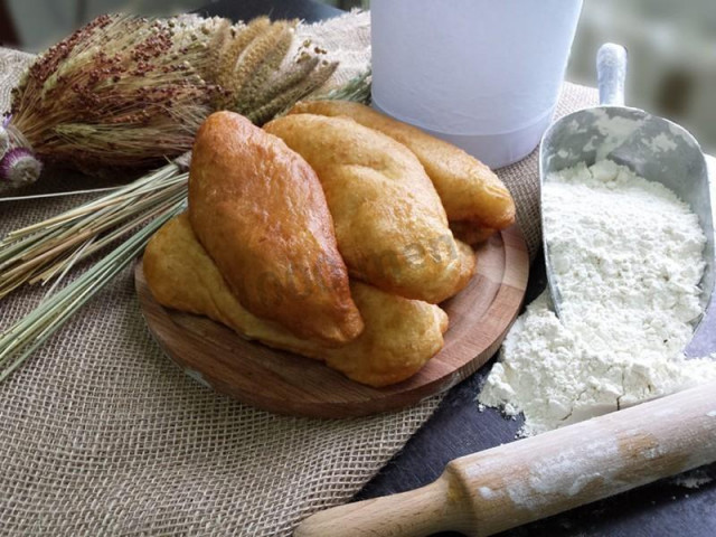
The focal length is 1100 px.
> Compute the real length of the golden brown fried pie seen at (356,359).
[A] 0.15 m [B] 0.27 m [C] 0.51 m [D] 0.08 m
[A] 0.15 m
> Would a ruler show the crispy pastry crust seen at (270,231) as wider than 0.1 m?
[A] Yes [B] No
[B] No
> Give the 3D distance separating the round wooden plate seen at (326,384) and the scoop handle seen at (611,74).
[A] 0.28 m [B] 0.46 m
[A] 0.28 m
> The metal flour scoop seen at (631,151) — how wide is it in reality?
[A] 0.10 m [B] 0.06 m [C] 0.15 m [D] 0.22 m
[A] 0.10 m
